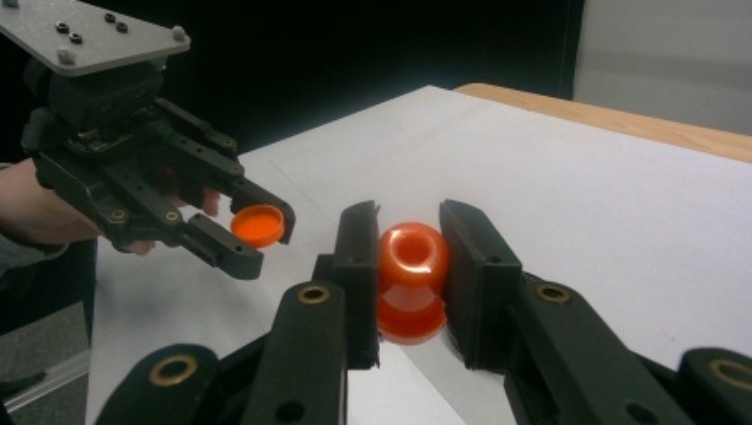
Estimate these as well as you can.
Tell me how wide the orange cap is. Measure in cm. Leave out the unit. 2.7
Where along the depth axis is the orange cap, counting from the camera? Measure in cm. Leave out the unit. 19.9
